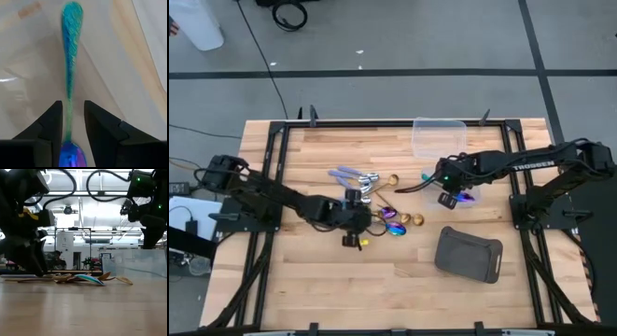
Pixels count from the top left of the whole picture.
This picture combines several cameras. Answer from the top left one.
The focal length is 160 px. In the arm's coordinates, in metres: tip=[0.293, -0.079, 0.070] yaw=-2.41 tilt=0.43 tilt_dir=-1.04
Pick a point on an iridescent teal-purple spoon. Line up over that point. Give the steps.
Iridescent teal-purple spoon: pixel (71, 33)
Going straight down, the gripper lands at: (63, 99)
Error right in the image: about 0.002 m
Error up in the image: about 0.062 m
Image right, in the arm's axes = (cos(yaw), sin(yaw)) = (cos(-2.41), sin(-2.41)) = (-0.744, -0.668)
Image up, in the arm's axes = (-sin(yaw), cos(yaw)) = (0.668, -0.744)
Move = error right * image right + error up * image up = 0.002 * (-0.744, -0.668) + 0.062 * (0.668, -0.744) = (0.040, -0.047) m
Goal = tip + move = (0.293, -0.079) + (0.040, -0.047) = (0.333, -0.126) m
Length of the move = sqrt(0.040^2 + (-0.047)^2) = 0.062 m
Lined up to begin with (within 0.02 m)? 0.062 >= 0.02, so no
